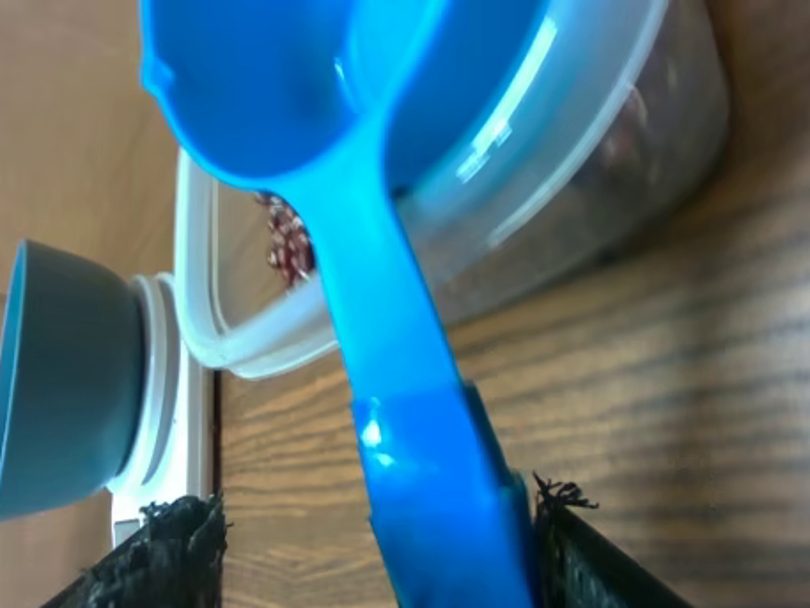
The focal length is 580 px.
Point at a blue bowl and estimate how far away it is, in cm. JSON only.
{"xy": [71, 348], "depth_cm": 29.1}
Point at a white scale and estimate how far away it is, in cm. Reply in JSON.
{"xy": [165, 472], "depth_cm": 32.5}
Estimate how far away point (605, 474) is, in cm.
14.0
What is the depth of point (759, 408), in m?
0.115
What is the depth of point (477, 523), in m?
0.073
